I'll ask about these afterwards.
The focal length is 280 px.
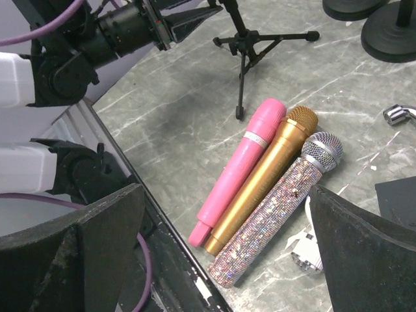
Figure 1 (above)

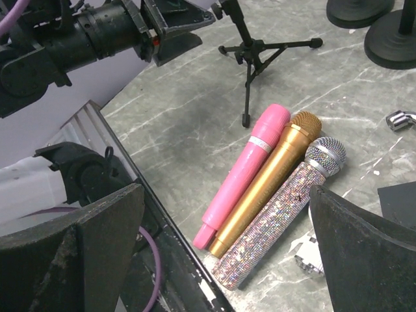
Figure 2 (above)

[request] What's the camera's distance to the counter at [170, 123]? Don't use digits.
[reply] fifty-five centimetres
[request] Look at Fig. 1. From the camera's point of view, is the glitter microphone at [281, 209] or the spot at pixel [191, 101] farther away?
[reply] the spot at pixel [191, 101]
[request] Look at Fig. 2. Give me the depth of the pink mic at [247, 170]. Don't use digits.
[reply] forty centimetres
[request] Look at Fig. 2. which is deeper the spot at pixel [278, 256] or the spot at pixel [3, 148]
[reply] the spot at pixel [3, 148]
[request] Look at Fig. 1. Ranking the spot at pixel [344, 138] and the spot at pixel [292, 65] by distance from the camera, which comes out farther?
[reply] the spot at pixel [292, 65]
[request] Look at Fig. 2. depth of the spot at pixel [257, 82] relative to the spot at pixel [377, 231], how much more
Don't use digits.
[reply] forty-two centimetres
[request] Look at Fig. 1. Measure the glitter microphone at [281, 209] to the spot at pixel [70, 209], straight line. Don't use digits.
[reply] thirty-nine centimetres
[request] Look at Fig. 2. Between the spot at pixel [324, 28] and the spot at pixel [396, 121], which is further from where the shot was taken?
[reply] the spot at pixel [324, 28]
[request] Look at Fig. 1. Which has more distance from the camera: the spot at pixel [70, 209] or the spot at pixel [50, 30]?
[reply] the spot at pixel [70, 209]
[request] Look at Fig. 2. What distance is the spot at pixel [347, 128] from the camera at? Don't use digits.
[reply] thirty-nine centimetres
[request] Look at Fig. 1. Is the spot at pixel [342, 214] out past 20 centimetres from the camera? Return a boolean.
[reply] false
